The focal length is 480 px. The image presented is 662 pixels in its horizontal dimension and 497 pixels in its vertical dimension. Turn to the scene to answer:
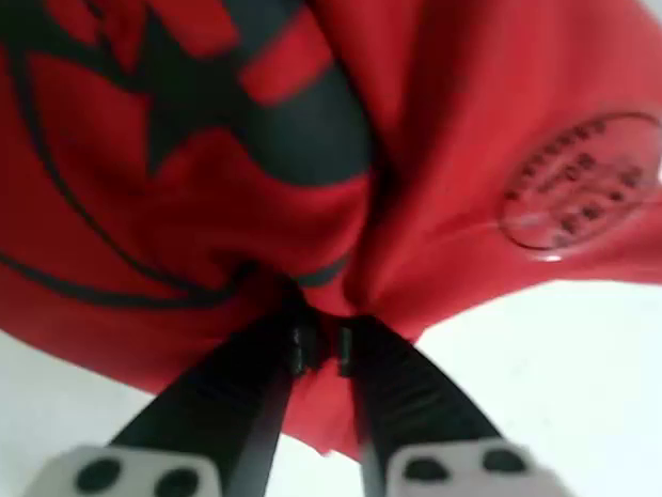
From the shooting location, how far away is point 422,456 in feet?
0.25

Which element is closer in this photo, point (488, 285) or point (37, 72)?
point (37, 72)

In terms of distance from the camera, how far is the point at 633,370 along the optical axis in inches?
5.64

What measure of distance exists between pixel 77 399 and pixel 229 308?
74 mm

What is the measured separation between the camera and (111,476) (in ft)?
0.24

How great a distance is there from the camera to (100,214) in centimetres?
12.3

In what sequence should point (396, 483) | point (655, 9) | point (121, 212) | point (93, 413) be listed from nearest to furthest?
1. point (396, 483)
2. point (655, 9)
3. point (121, 212)
4. point (93, 413)

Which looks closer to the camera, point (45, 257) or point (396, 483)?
point (396, 483)

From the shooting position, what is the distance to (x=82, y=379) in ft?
0.53

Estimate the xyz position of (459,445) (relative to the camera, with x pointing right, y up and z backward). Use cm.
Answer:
(2.1, -3.2, -7.9)

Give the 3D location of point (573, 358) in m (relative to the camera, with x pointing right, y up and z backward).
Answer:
(0.072, -0.033, -0.143)

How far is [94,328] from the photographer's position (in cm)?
14.1

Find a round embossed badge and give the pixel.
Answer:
(573, 183)

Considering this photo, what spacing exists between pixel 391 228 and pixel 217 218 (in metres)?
0.04

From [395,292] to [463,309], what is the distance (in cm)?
2.0

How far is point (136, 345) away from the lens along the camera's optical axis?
0.14 metres

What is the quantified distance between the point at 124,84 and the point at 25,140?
29mm

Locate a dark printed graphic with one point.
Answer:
(259,109)

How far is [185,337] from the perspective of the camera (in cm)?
14.2
